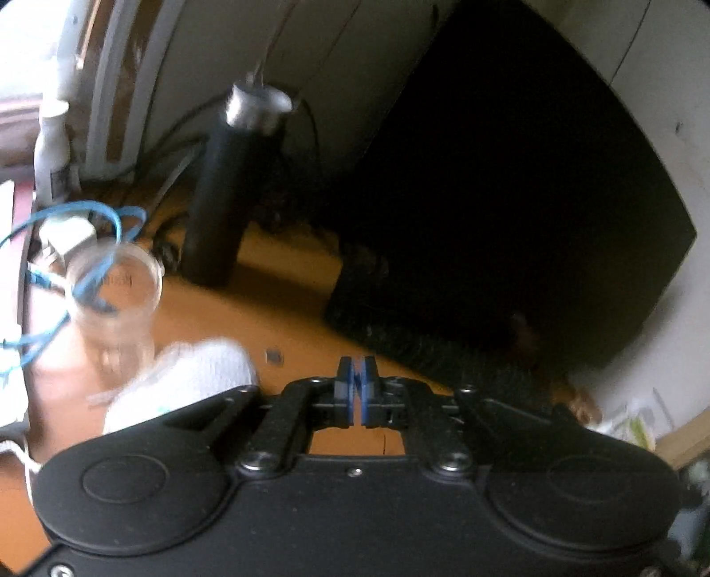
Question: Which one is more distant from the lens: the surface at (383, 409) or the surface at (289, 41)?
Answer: surface at (289, 41)

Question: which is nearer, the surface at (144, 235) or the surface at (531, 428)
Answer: surface at (531, 428)

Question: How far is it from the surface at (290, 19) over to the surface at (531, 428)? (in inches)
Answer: 18.6

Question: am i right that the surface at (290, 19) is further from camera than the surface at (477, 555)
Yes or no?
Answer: yes

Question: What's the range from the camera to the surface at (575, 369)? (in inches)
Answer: 23.5

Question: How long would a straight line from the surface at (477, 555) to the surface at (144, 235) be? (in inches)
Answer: 15.9

